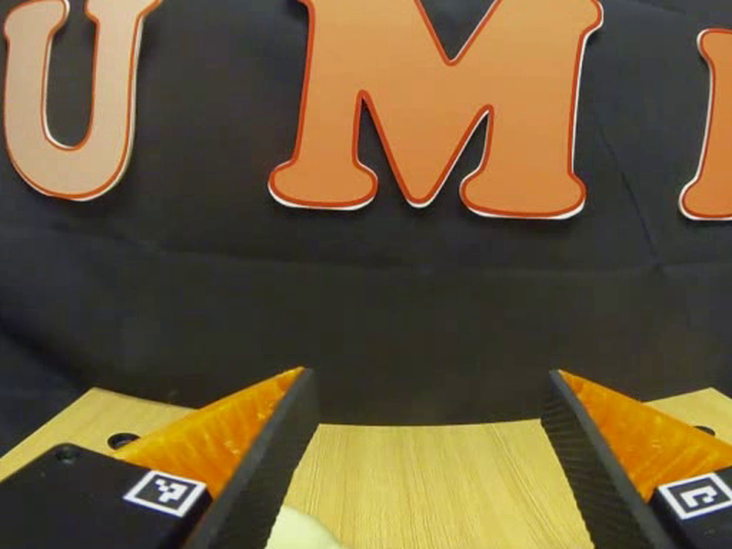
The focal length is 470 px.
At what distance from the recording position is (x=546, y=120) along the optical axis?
46.1cm

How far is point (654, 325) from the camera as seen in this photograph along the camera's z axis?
0.548 meters

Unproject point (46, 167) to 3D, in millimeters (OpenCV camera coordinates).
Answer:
(-444, -134, 500)

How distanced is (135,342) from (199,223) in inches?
9.56

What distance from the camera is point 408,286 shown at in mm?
546

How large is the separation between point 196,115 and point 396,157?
0.239m

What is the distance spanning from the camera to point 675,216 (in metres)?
0.496

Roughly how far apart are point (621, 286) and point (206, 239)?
52.5 centimetres

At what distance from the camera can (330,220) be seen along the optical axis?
51.3 centimetres

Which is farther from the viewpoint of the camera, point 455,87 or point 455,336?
point 455,336

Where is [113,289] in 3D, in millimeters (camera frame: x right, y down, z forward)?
(-349, 39, 568)

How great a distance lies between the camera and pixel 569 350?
576 mm

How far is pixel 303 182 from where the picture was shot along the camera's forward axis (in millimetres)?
491

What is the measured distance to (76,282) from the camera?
568 millimetres

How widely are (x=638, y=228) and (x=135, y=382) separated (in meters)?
0.766

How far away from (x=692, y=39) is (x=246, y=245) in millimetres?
659

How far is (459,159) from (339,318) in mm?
260

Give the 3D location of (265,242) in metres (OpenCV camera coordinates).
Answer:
(-0.118, -0.040, 0.526)

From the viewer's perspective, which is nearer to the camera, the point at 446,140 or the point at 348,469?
the point at 446,140

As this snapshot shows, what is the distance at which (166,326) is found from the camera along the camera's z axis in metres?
0.584

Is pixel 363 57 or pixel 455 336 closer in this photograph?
pixel 363 57
